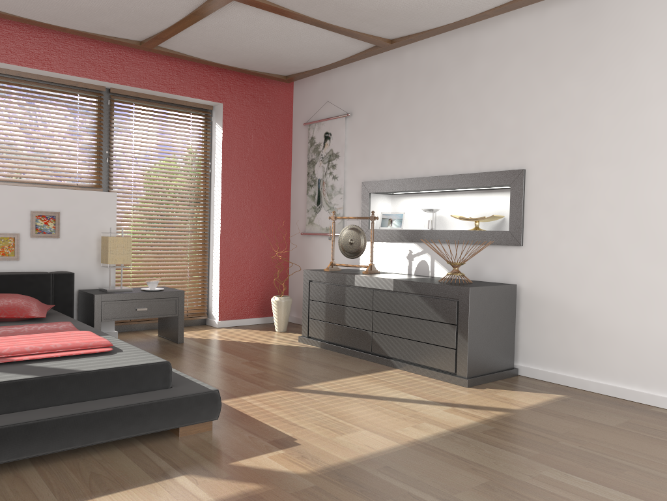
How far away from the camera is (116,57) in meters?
4.77

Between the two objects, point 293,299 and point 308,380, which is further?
point 293,299

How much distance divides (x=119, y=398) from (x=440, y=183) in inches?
111

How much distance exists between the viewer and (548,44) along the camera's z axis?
372 centimetres

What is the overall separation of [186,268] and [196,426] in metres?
3.00

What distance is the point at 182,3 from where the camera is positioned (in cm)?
373

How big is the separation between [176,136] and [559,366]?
381 centimetres

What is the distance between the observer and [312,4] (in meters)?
3.66

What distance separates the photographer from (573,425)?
284cm

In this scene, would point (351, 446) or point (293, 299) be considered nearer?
point (351, 446)

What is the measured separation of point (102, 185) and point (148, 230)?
56cm

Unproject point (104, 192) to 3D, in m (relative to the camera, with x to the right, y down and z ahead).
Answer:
(-1.84, -0.46, 4.65)

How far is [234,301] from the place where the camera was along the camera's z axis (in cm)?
556

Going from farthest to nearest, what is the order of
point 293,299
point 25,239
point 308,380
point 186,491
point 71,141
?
1. point 293,299
2. point 71,141
3. point 25,239
4. point 308,380
5. point 186,491

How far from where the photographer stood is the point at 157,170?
17.1 feet

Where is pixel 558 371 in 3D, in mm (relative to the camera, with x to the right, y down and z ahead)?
(1424, 764, 3655)

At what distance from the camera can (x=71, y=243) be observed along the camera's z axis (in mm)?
4505

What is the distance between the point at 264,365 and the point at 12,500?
6.95 ft

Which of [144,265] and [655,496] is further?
[144,265]

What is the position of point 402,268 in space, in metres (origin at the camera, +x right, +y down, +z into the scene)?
(0.56, 0.15, 4.71)

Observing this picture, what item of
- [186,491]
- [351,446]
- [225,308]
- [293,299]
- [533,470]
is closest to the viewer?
[186,491]

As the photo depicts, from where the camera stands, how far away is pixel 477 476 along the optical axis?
2.19m

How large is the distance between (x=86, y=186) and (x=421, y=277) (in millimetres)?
2888
